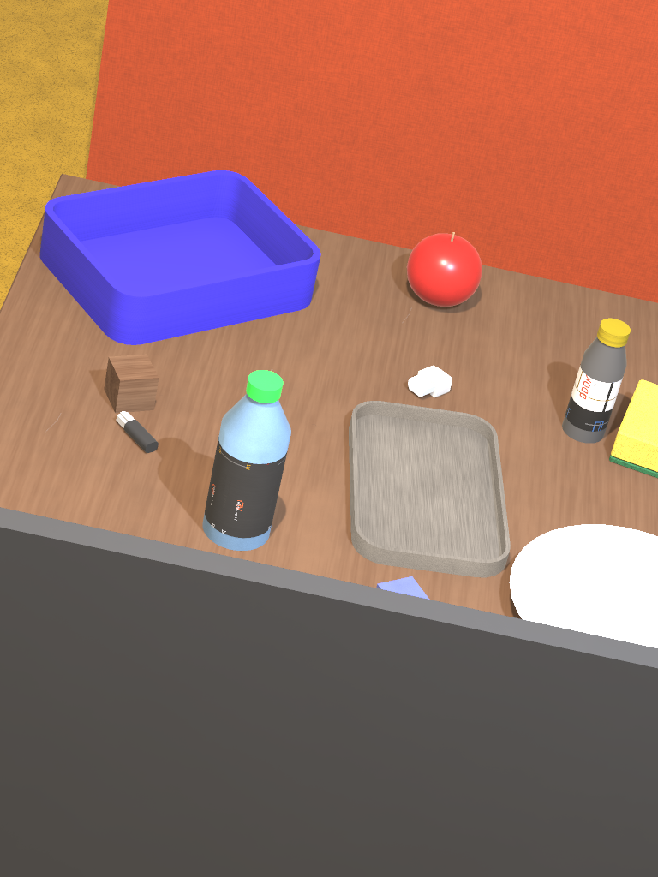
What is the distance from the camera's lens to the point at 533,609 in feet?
6.137

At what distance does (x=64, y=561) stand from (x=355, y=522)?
540 millimetres

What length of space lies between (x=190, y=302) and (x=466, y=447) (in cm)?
31.0

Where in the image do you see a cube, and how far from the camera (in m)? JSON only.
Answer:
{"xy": [131, 383], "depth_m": 1.996}

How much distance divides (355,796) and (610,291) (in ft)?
4.154

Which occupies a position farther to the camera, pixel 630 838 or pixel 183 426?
pixel 183 426

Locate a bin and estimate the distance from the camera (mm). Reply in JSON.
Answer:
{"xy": [178, 256], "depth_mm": 2244}

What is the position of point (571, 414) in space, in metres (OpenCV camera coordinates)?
(0.240, -0.024, 2.104)

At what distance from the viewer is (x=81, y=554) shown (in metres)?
1.411

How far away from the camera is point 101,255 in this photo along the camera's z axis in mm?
2218

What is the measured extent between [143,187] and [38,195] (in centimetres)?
182.8

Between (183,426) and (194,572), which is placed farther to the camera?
(183,426)

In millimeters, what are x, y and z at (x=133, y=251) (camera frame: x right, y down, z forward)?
(-205, -196, 2236)

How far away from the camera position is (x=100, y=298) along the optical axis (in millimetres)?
2103

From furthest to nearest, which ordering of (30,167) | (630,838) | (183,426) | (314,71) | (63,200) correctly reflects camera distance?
(30,167), (314,71), (63,200), (183,426), (630,838)

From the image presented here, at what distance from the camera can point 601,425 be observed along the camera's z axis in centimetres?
210.3

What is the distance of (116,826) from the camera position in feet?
5.115

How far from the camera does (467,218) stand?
2.617m

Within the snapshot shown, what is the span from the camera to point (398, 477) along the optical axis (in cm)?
200.7
